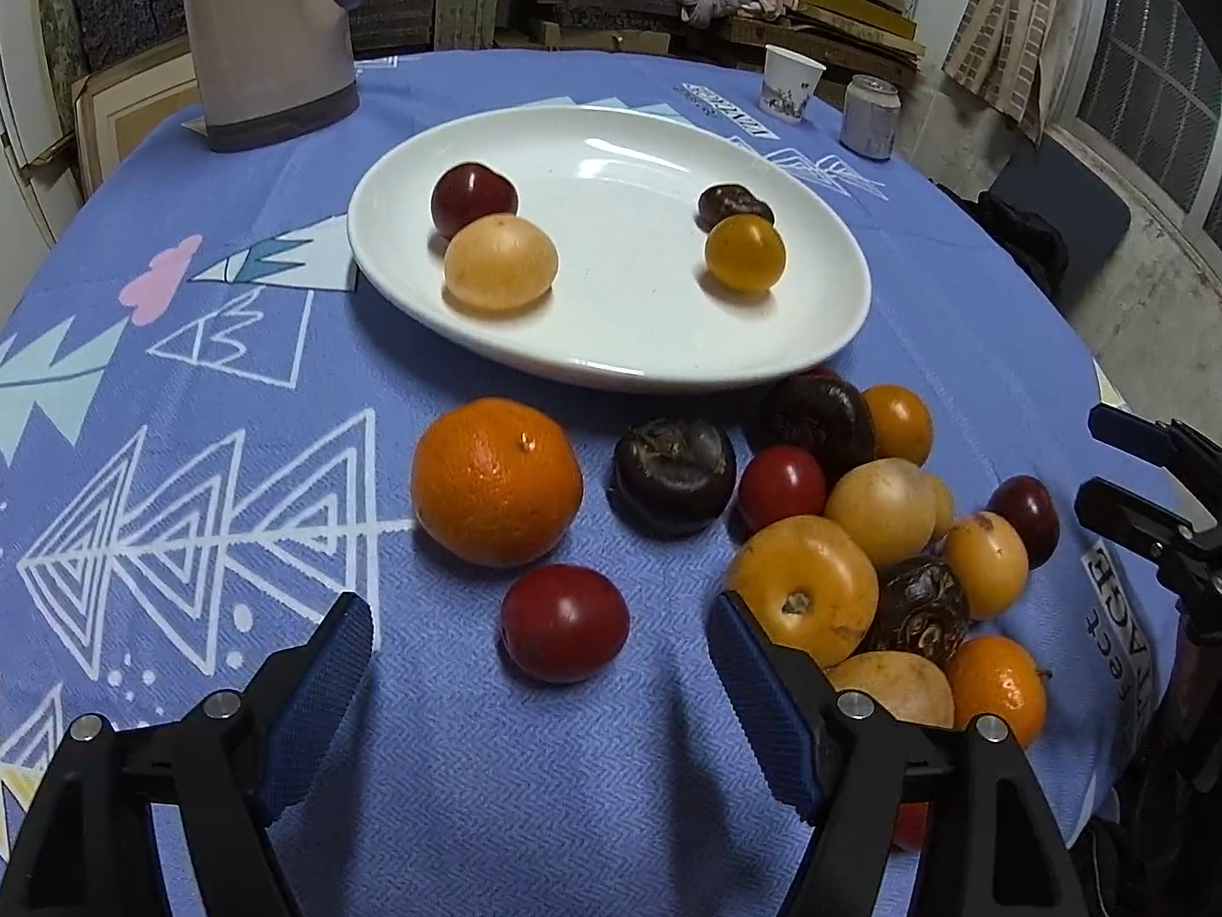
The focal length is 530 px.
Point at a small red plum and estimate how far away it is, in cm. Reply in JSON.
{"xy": [566, 622], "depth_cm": 12.1}
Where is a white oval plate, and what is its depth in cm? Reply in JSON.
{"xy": [608, 379], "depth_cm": 15.9}
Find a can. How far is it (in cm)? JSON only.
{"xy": [870, 119], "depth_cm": 39.1}
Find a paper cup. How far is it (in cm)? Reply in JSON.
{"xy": [792, 84], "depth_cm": 42.0}
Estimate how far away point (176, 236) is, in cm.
26.4
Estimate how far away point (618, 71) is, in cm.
50.0
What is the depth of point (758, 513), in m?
0.15
